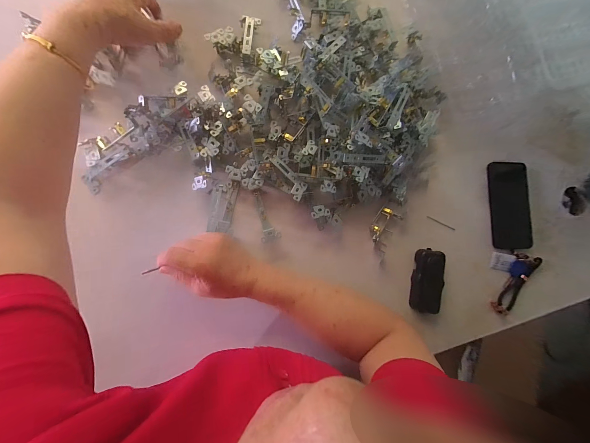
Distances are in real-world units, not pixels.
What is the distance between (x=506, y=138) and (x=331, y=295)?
0.460m

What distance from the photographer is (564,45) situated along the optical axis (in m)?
0.352

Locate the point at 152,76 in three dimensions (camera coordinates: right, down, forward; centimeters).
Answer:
(-23.7, -24.1, 42.3)

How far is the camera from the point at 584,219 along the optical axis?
520 mm

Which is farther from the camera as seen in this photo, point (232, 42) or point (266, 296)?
point (232, 42)

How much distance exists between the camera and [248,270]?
1.211 ft

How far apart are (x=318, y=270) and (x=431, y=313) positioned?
8.45 inches

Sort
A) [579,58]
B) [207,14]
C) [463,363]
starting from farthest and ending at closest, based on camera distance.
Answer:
1. [463,363]
2. [207,14]
3. [579,58]

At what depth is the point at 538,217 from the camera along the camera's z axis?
0.486 m

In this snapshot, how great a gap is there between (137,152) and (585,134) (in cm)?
76.4

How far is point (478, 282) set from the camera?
0.471 m

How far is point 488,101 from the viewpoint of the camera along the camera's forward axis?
0.469 m

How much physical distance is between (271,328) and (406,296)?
0.242m

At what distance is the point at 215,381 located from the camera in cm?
24.3

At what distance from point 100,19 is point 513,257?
72.2 cm

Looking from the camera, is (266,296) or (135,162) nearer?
(266,296)

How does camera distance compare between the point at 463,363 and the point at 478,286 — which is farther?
the point at 463,363

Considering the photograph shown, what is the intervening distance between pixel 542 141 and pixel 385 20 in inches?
17.07

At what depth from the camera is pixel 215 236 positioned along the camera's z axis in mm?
371

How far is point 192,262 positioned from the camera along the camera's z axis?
0.330 metres

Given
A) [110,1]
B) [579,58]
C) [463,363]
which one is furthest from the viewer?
[463,363]

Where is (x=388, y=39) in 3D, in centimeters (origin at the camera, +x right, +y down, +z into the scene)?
(17.6, -34.0, 47.7)

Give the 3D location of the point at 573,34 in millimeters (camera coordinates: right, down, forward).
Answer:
(386, -259, 353)
